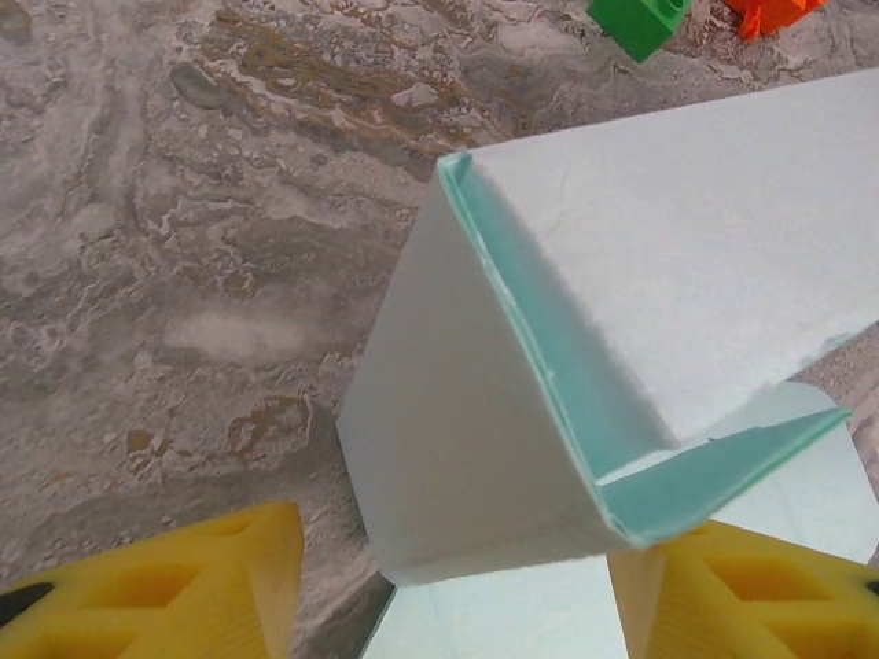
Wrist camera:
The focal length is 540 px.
I need to move sideways to line up with the green brick, and the move is 7 cm to the right.
From the end effector fingertips to the paper box @ x=606, y=284 it is 6 cm.
Seen from the wrist camera, the green brick sits off the gripper axis vertically, at 9 cm up.
The forward offset of the green brick from the gripper's fingertips along the gripper's pointing direction is 18 cm.
